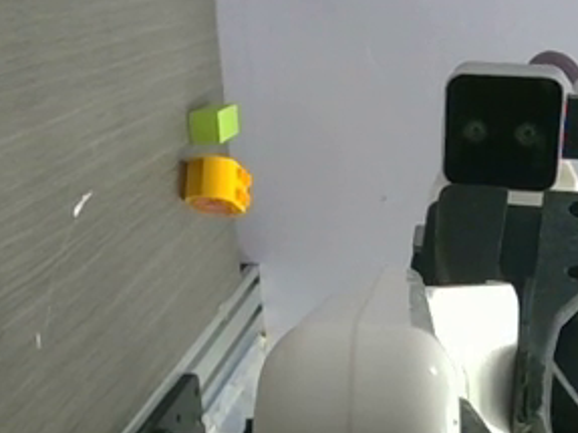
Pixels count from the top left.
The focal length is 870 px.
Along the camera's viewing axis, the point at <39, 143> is 18.8 inches out.
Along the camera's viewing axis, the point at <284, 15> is 30.5 inches out.
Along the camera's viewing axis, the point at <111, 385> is 21.8 inches out.
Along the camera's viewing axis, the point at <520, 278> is 10.7 inches out.
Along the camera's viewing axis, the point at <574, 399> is 9.2 inches out.
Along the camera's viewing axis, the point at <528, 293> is 9.4 inches out.
